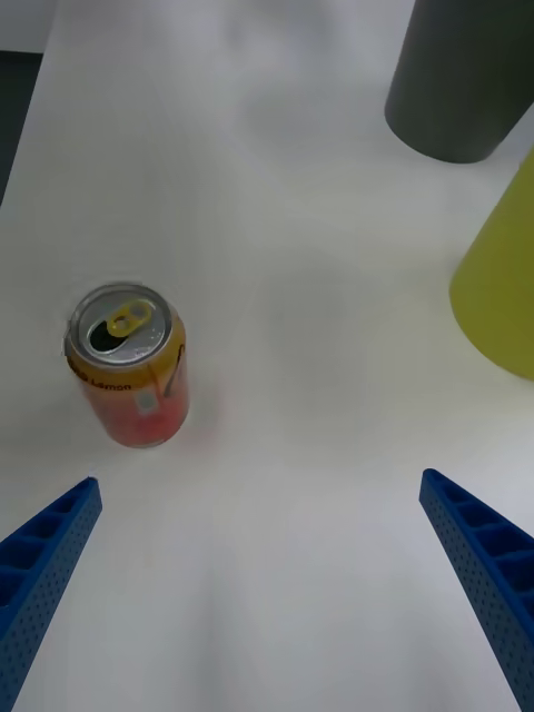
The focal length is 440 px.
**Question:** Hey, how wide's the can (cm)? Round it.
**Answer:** 6 centimeters

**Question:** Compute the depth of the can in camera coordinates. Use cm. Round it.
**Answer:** 23 centimeters

